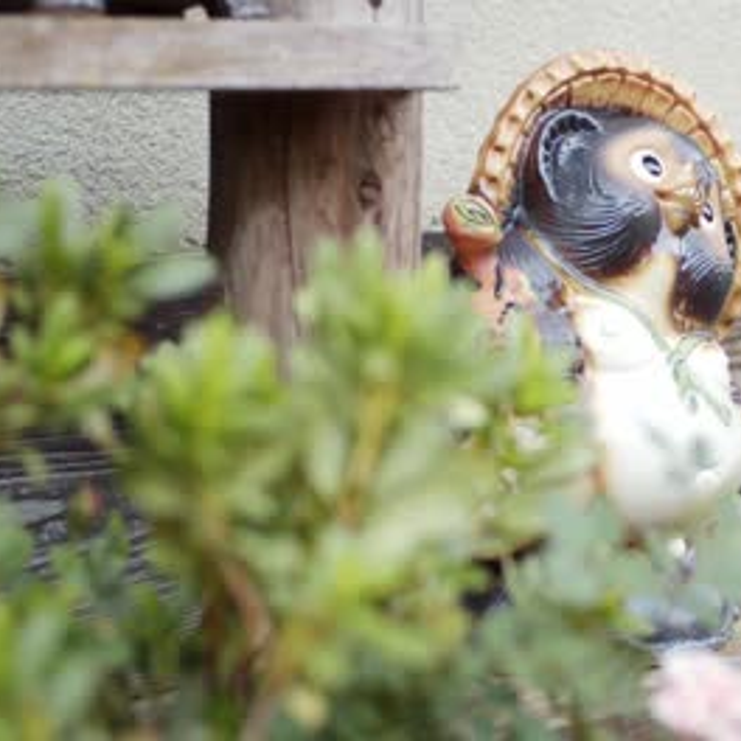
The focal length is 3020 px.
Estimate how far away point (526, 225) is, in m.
2.756
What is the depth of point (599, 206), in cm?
274.6
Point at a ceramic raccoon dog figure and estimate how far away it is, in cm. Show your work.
Location: (624, 268)
Edge pixels: (562, 60), (691, 509)
Apparent size = √((691 - 562)² + (509 - 60)²) = 467 px
True size ≈ 42.6 cm
Distance = focal length · true size / apparent size = 3020 · 42.6 / 467 = 275.5 cm
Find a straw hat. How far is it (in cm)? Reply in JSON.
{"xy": [632, 99], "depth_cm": 281.6}
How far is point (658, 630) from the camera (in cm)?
275.3
